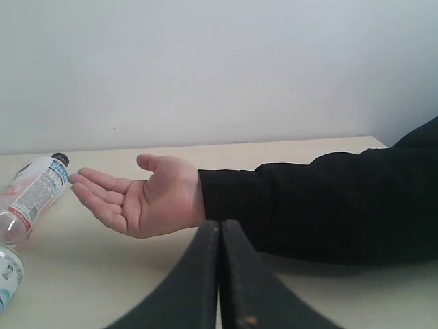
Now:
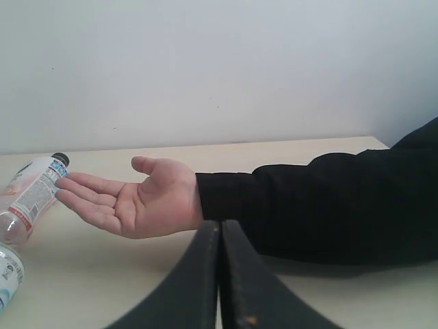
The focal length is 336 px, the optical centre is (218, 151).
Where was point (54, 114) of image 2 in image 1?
[54, 114]
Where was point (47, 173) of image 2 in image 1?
[47, 173]
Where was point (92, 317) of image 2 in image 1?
[92, 317]
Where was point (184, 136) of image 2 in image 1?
[184, 136]
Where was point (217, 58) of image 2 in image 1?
[217, 58]
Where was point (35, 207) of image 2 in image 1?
[35, 207]
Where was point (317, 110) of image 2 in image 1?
[317, 110]
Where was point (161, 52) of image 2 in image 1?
[161, 52]
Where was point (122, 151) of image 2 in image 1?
[122, 151]
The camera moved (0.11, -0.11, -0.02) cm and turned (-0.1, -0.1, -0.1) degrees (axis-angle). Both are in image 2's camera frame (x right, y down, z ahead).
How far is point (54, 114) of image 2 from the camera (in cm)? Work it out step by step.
Match in image 1: (54, 114)
Lens distortion: small
Without the rotation = (54, 114) rotated by (0.1, 0.1, 0.1) degrees = (55, 113)
Shift in x = 55 − 54 = 1 px, too small to triangulate
Depth by eye ≈ 65.9 cm
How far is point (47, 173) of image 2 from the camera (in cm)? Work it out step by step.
Match in image 1: (47, 173)
Lens distortion: small
Without the rotation = (47, 173) rotated by (0.1, 0.1, 0.1) degrees = (48, 172)
Shift in x = 48 − 47 = 1 px, too small to triangulate
Depth by eye ≈ 49.4 cm
